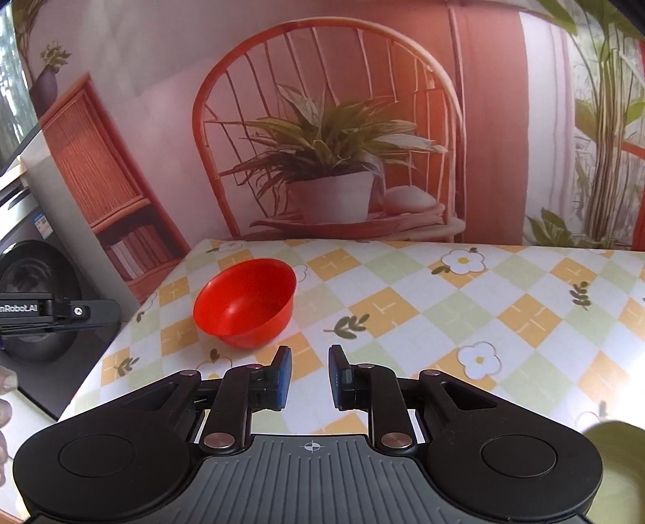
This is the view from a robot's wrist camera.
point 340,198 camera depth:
0.484 m.
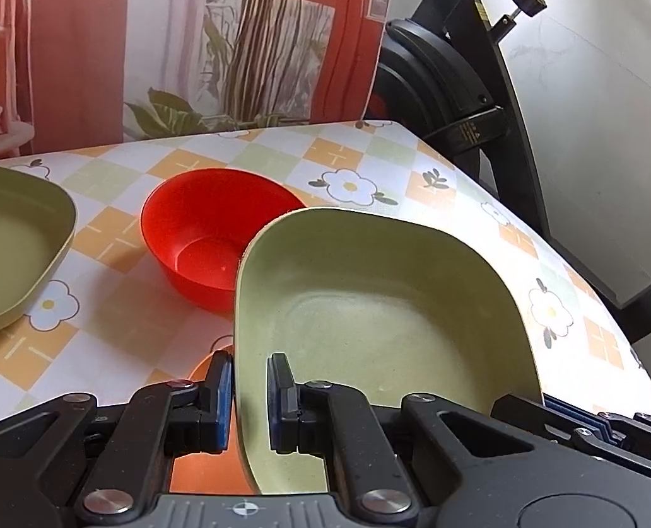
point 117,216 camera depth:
0.348 m.
